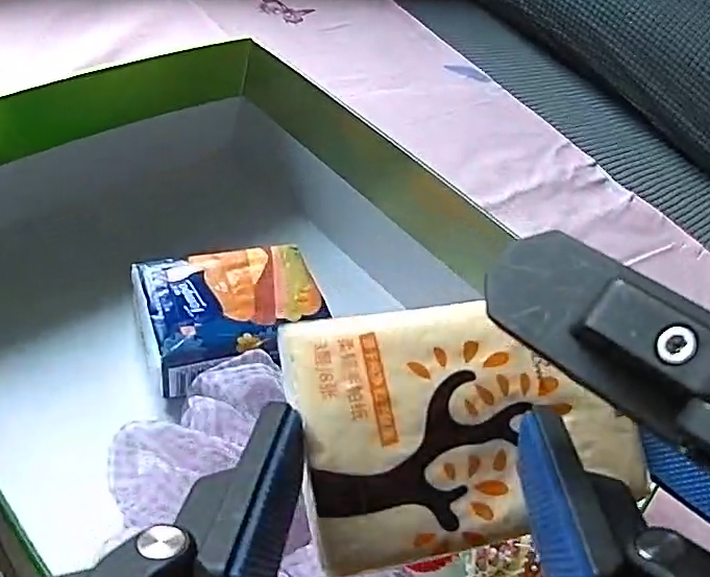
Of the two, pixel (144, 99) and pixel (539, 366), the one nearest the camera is pixel (539, 366).
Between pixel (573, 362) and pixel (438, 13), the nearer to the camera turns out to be pixel (573, 362).
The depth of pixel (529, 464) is 10 centimetres.
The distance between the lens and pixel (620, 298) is 8 centimetres.
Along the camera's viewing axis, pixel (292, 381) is 12 centimetres out.
